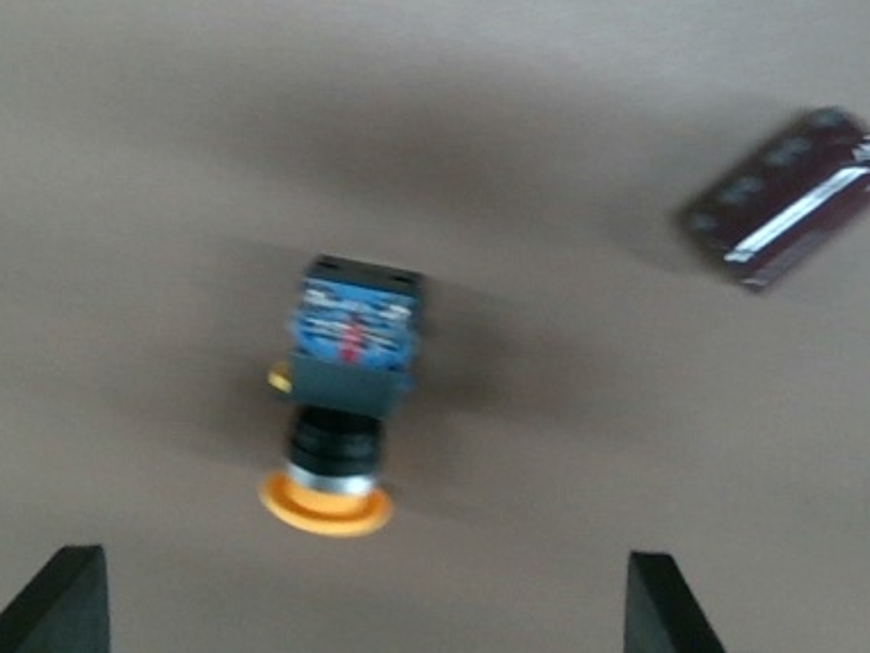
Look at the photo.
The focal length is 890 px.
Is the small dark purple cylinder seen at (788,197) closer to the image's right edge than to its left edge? Yes
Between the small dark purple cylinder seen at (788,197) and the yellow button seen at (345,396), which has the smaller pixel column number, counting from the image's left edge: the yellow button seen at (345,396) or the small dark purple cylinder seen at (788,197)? The yellow button
